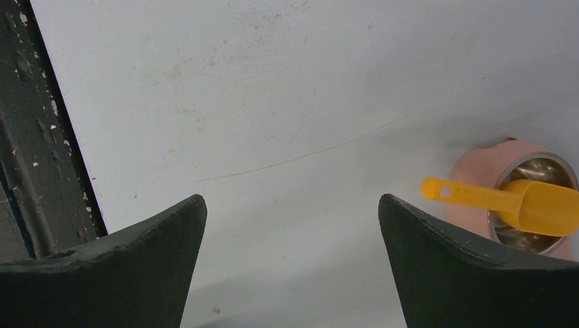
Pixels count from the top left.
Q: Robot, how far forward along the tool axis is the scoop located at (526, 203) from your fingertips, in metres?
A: 0.094 metres ahead.
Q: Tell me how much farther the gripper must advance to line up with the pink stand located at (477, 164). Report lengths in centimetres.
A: Something like 14.5 centimetres.
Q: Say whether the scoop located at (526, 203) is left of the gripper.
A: no
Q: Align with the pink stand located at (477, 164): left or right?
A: Should be right.
